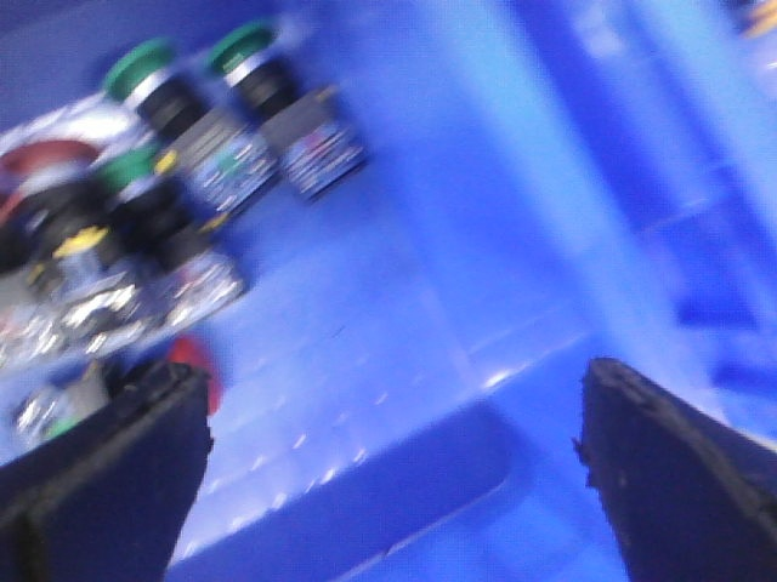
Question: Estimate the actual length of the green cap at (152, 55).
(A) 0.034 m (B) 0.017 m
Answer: A

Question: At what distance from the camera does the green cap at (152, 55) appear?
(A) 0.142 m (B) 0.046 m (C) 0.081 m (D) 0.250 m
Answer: D

